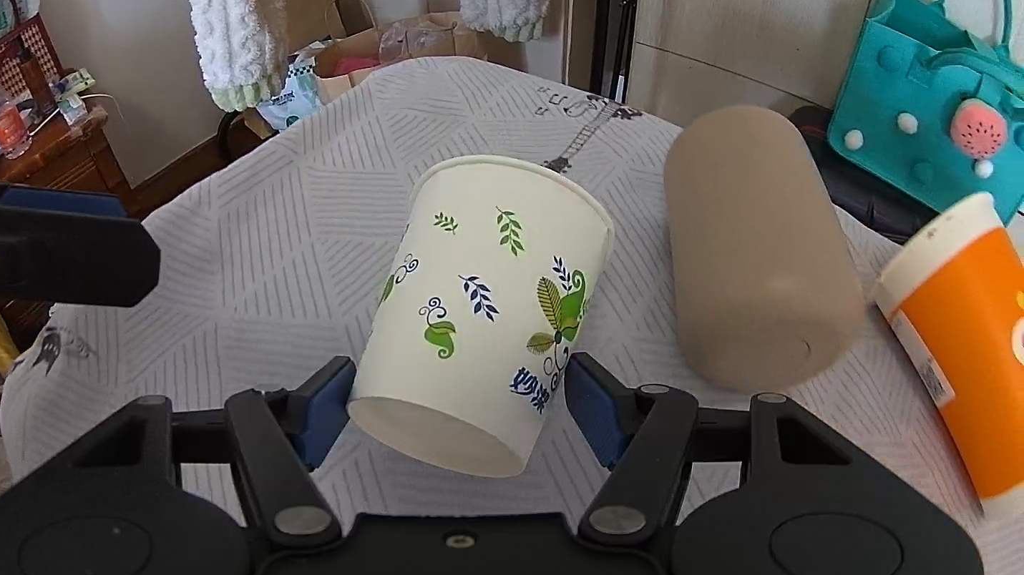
[INFO] the paper cup at (505, 249) width across: 51 mm
[INFO] estimated 3D distance, the paper cup at (505, 249) to the brown cylinder at (767, 288): 93 mm
[INFO] the patterned table cloth or the paper cup at (505, 249) farther away: the patterned table cloth
